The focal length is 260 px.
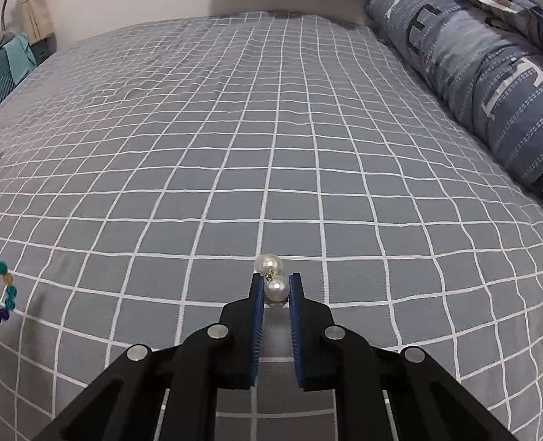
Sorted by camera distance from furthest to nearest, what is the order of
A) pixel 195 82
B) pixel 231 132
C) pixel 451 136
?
1. pixel 195 82
2. pixel 451 136
3. pixel 231 132

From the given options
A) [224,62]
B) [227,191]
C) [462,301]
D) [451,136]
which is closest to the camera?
[462,301]

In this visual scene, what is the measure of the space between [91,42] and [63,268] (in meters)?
1.068

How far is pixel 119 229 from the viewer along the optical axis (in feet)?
0.667

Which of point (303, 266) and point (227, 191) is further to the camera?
point (227, 191)

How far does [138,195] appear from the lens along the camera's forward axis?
0.232 meters

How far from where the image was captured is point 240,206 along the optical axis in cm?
22.5

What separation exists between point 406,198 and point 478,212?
9.4 cm

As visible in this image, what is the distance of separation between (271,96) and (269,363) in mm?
395

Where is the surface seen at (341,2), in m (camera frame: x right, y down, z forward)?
(0.253, -0.818, 0.691)

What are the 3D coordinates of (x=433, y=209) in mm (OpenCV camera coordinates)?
(164, -11, 227)

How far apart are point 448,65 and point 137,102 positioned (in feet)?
2.008

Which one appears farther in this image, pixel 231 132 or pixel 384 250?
pixel 231 132

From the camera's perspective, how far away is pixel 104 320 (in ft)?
0.490

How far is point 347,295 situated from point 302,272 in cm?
3.7

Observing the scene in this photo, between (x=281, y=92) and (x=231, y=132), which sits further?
(x=281, y=92)

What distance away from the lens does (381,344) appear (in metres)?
0.149

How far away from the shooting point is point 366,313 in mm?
163

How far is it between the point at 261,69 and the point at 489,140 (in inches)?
19.15

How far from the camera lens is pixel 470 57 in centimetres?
30.1

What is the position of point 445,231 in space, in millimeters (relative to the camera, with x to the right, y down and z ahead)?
(166, 11, 207)

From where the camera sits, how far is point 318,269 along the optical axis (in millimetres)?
186

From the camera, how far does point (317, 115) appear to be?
0.358 m
